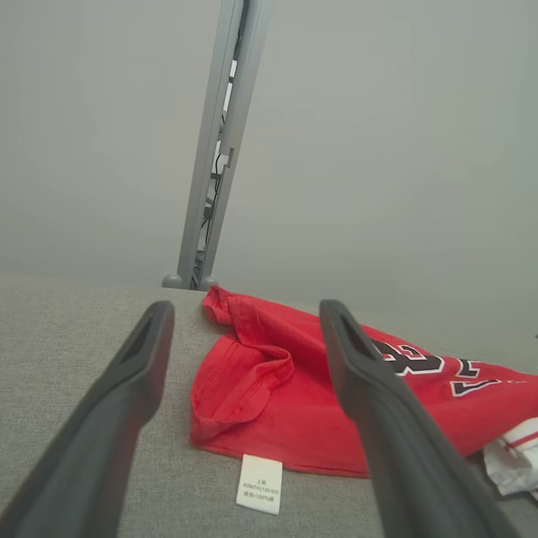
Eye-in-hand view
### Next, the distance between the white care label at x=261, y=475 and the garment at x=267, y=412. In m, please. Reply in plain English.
The distance from the white care label at x=261, y=475 to the garment at x=267, y=412 is 0.046 m.

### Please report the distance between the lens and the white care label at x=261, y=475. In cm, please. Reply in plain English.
The white care label at x=261, y=475 lies at roughly 22.3 cm from the camera.

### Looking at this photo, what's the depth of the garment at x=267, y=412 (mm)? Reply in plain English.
Measured from the camera, the garment at x=267, y=412 is 263 mm away.

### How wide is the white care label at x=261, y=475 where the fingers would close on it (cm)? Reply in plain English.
The estimated width of the white care label at x=261, y=475 is 2.5 cm.

